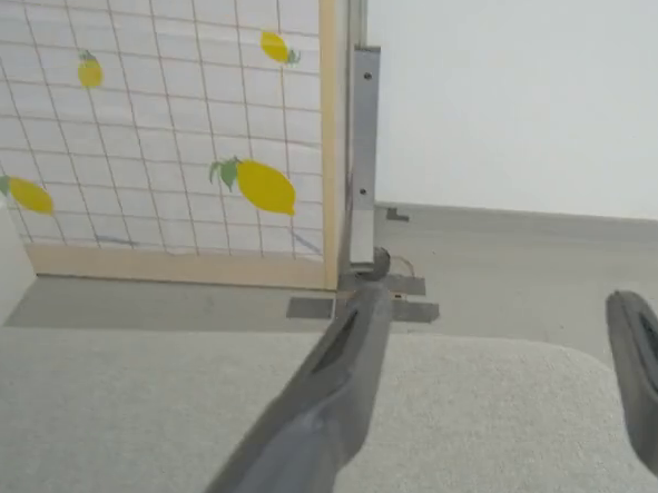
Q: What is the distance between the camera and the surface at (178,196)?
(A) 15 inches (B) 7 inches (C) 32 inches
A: (C) 32 inches
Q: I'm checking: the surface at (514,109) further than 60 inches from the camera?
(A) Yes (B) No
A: (B) No
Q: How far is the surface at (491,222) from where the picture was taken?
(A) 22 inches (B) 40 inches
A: (B) 40 inches
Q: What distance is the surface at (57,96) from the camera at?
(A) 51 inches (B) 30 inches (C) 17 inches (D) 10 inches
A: (B) 30 inches
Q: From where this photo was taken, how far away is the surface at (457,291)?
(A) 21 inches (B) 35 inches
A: (B) 35 inches
